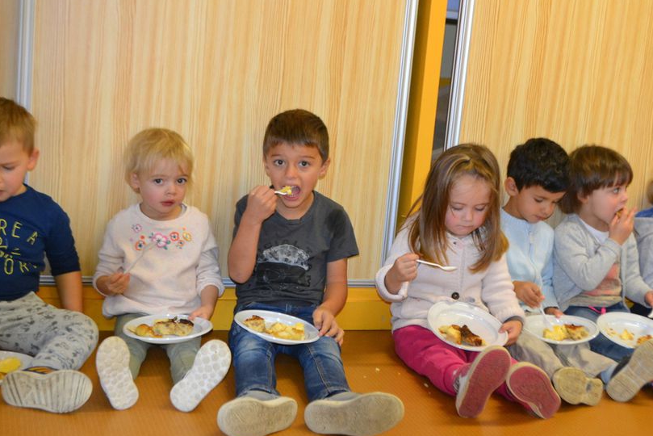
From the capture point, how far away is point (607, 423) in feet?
6.77

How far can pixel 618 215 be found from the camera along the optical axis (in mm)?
2593

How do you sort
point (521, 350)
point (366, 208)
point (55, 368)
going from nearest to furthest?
point (55, 368), point (521, 350), point (366, 208)

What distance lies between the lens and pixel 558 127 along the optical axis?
2890 mm

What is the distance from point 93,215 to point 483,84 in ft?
4.99

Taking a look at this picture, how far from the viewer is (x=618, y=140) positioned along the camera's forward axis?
2.97m

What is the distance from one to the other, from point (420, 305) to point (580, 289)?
2.10 feet

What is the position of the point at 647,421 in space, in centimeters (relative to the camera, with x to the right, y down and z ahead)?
(94, 59, 211)

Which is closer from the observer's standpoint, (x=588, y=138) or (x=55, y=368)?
(x=55, y=368)

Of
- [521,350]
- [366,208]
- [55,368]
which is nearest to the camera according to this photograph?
[55,368]

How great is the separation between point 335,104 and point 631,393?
1.36m

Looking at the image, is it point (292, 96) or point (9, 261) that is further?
point (292, 96)

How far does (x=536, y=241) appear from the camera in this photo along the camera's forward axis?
2579 millimetres

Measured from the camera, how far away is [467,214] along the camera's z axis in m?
2.23

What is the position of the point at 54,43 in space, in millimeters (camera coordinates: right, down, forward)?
(-866, -557, 2280)

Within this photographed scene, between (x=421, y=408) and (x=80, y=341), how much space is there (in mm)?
970

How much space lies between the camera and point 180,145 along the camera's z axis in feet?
7.36

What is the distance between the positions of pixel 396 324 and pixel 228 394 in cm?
66

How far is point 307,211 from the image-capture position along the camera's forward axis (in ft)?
7.72

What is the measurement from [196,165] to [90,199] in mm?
370

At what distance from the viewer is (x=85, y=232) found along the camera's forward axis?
7.97ft

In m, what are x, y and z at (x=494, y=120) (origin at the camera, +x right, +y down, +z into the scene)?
(0.66, -0.38, 2.81)

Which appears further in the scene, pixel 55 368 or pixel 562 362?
pixel 562 362
